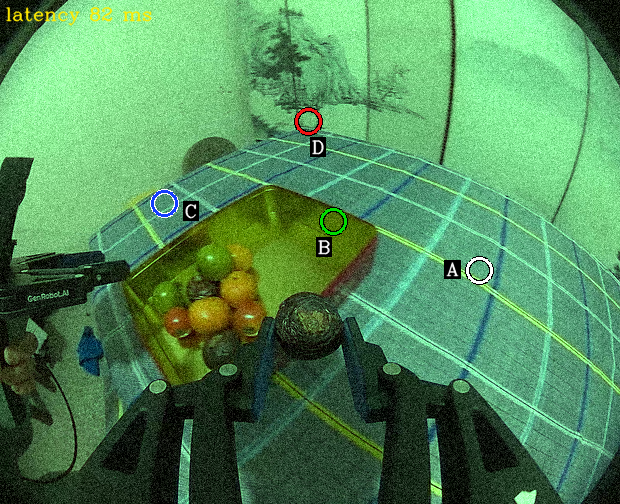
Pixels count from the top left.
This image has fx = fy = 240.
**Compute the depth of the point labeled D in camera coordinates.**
Approx. 1270mm.

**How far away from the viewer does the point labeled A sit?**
Approx. 248mm.

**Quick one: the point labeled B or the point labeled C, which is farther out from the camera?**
The point labeled C.

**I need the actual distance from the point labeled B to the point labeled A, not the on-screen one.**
Approx. 202mm.

